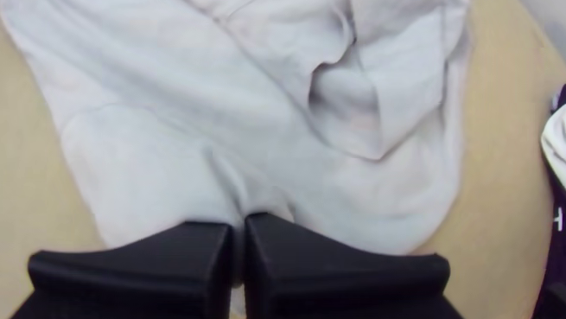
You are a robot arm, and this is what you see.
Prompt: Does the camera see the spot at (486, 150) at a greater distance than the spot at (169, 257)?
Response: yes

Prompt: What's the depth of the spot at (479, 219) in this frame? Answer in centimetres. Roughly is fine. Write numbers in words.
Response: twenty-one centimetres

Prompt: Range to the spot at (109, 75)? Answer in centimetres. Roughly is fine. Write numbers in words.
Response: eighteen centimetres

